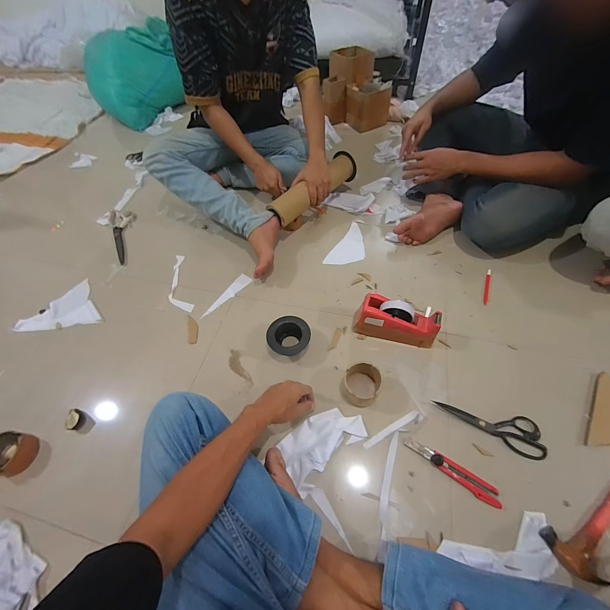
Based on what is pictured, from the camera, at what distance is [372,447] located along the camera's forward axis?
1.979 ft

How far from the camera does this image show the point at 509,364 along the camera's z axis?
696 millimetres

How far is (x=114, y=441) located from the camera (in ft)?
2.248

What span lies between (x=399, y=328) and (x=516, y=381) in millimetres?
298

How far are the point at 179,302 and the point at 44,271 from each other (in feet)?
3.084

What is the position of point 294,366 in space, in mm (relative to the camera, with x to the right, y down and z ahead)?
(-27, 156, 717)

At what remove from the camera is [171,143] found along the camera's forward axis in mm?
959

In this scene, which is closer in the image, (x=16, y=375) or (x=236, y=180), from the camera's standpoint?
(x=16, y=375)

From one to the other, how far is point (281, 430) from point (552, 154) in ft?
3.239

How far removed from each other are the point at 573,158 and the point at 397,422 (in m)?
0.832

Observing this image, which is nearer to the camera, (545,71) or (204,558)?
(204,558)

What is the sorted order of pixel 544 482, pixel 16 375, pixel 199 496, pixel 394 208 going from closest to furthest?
pixel 199 496
pixel 544 482
pixel 16 375
pixel 394 208

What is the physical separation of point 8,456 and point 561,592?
1045mm

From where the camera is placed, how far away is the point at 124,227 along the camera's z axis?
3.481ft

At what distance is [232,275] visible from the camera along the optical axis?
948 millimetres

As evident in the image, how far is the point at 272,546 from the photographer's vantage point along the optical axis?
0.435 meters

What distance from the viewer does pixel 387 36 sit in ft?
4.820

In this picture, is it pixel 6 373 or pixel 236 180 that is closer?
pixel 6 373

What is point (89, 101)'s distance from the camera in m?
1.892

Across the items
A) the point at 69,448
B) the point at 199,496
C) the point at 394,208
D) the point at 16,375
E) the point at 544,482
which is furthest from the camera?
the point at 394,208

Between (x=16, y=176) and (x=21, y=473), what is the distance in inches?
57.58

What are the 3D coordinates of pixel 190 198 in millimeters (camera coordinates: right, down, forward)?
(-365, -338, 906)

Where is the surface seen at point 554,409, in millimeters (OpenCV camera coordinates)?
(550, 231, 627)
